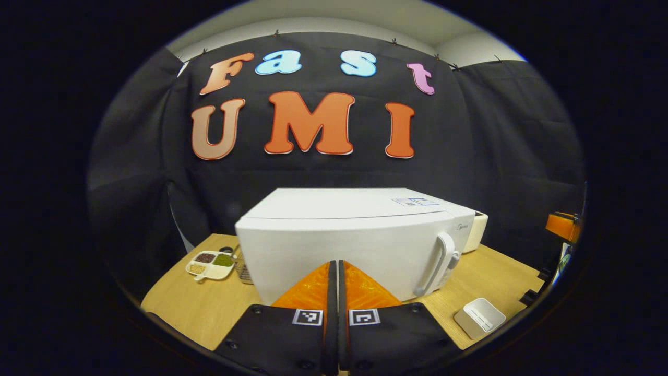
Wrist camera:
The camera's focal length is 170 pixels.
Depth ordering question: the white microwave near (344, 245) in front of point (357, 118) relative to the camera? Answer yes or no.
Answer:
yes
Distance from camera to the white divided food tray near (211, 262): does it exceed 20 cm? Answer yes or no.
Answer:
yes
Is point (430, 297) less than 50 cm away from where the picture was taken? Answer yes or no.
Answer:
yes
What's the camera depth reading for point (244, 205) in cm?
Answer:
70.0 cm, roughly.
Find the real distance, not the image one, between the white microwave near (344, 245) and the white divided food tray near (211, 262). (Unit: cm)
Answer:
About 47.8 cm.
